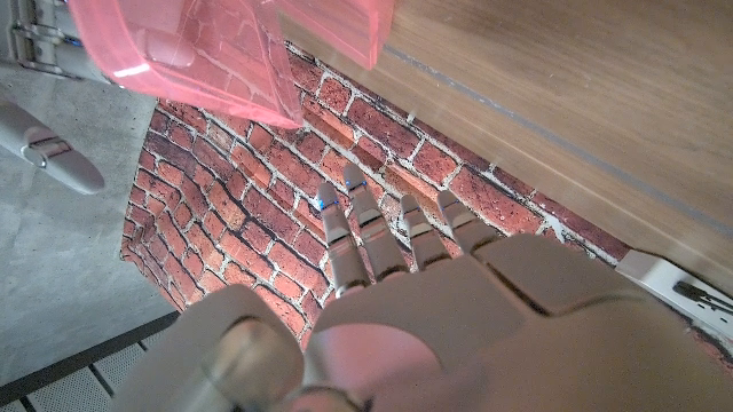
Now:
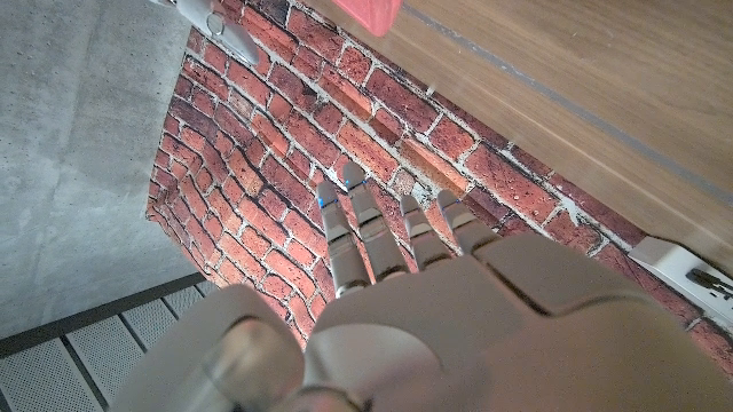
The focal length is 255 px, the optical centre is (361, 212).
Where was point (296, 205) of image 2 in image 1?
[281, 237]
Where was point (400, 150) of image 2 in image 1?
[384, 176]
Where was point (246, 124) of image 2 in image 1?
[226, 156]
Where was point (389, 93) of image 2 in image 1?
[371, 121]
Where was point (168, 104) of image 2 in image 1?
[144, 139]
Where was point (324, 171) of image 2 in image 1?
[309, 200]
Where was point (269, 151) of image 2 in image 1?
[251, 183]
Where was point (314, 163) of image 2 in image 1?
[298, 192]
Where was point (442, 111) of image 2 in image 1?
[424, 137]
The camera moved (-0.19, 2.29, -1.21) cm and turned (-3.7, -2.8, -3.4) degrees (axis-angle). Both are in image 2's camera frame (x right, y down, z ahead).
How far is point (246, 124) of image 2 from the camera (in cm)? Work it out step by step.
In image 1: (226, 156)
Lens distortion: small
Corrected for the turn = (226, 156) rotated by (3.7, 2.8, 3.4) degrees = (243, 132)
Shift in y = 132 − 124 = 8 px, too small to triangulate
Depth ≈ 78.8 cm
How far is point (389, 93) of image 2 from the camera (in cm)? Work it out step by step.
In image 1: (371, 121)
Lens distortion: small, but non-square pixels can throw off triangulation
Depth ≈ 59.9 cm
